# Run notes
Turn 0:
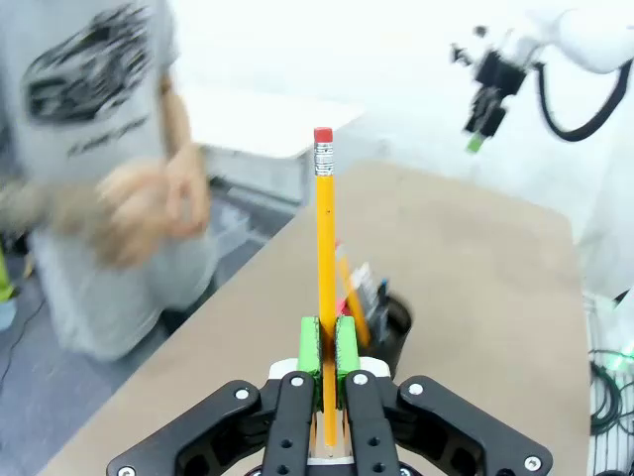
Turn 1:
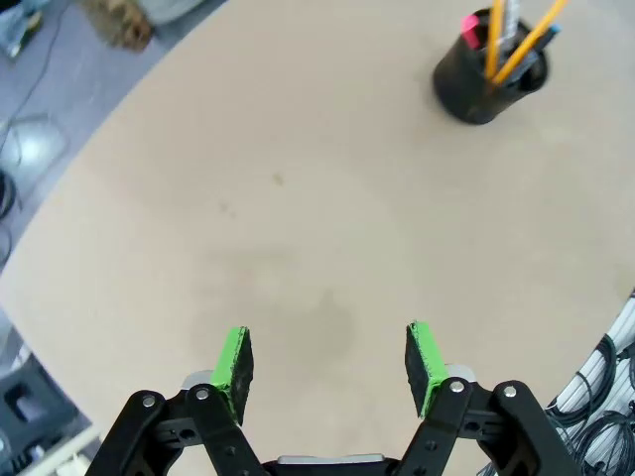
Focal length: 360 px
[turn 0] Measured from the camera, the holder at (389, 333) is 0.393 meters away.
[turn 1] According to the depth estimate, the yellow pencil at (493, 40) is 0.232 meters from the camera.
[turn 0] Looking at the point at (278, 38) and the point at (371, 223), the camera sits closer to the point at (371, 223).
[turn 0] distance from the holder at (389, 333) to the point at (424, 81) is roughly 1.513 meters
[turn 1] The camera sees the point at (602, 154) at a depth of 0.324 meters.
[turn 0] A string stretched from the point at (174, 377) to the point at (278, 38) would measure 1.868 meters.
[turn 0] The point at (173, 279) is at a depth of 0.581 meters.
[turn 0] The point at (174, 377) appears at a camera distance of 0.413 meters.
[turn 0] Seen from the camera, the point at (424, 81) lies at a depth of 1.551 meters.
